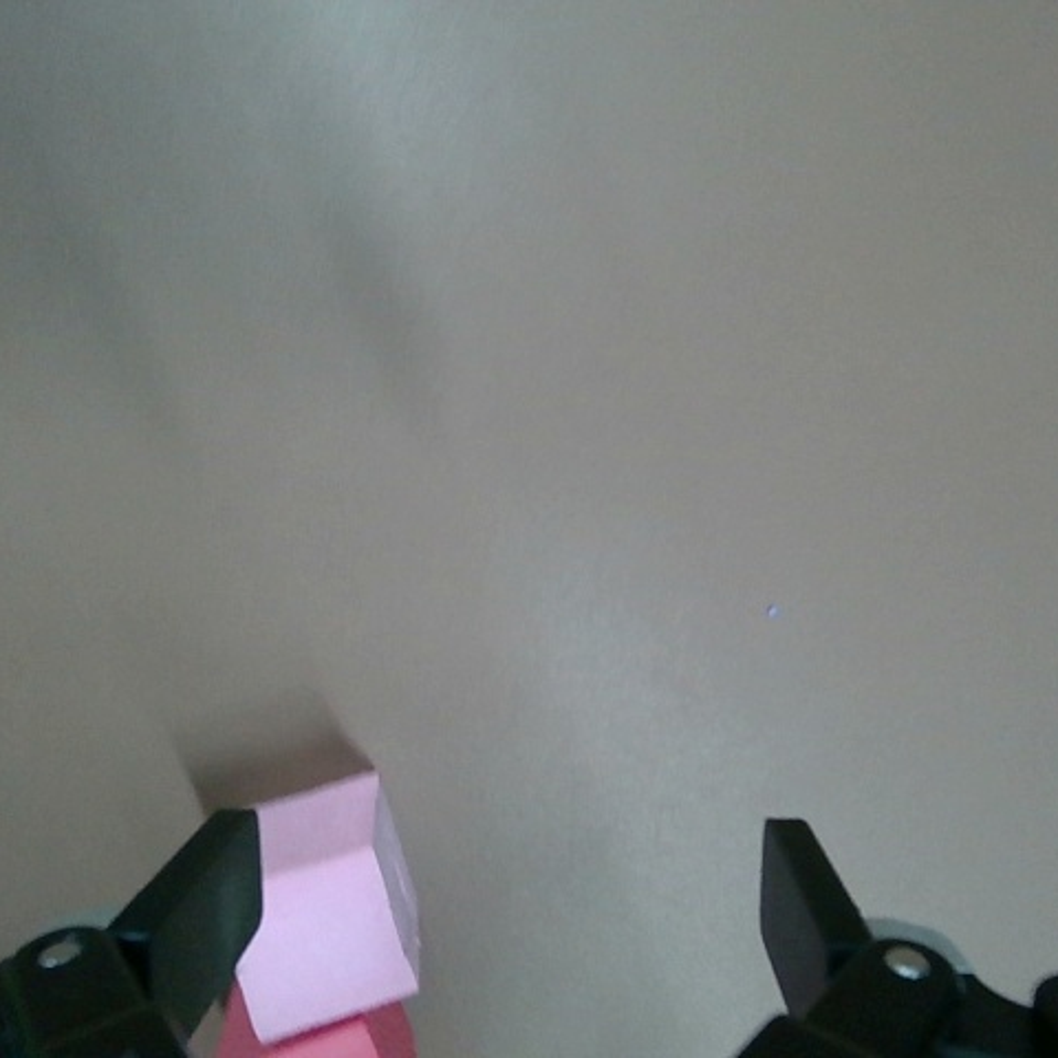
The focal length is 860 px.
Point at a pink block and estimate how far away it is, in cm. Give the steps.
Pixel: (331, 953)
Edges: (284, 799), (350, 1014)
Size in pixels = sqrt((350 - 284)**2 + (1014 - 799)**2) = 225 px
Real size ~ 8.4 cm
Distance = focal length * real size / size in pixels = 860 * 8.4 / 225 = 32.1 cm
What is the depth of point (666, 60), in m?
0.33
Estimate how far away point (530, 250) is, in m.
0.33
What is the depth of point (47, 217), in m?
0.30
